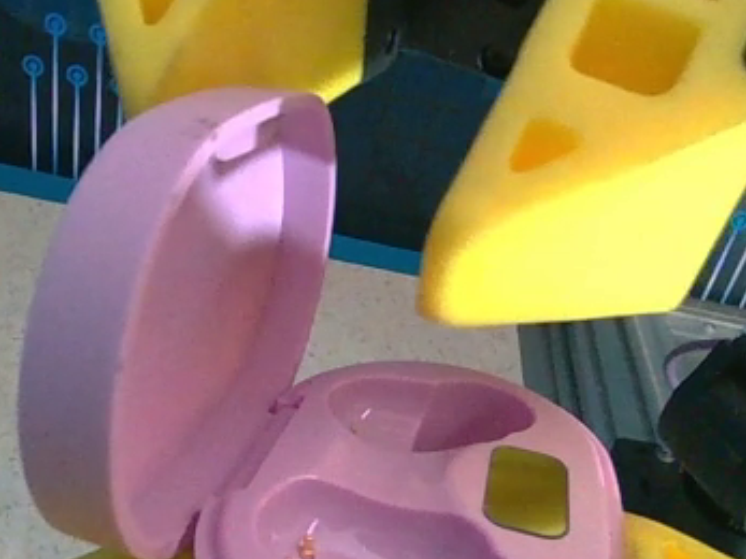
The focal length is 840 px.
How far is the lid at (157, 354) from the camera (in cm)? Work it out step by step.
True size ≈ 4.1 cm
Opposite edges: (95, 542), (246, 89)
Size in the image = √((246 − 95)² + (542 − 89)²) = 478 px
Distance = focal length × true size / size in the image = 840 × 4.1 / 478 = 7.2 cm
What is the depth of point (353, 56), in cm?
13.5
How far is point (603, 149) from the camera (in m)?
0.075
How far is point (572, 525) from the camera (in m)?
0.073
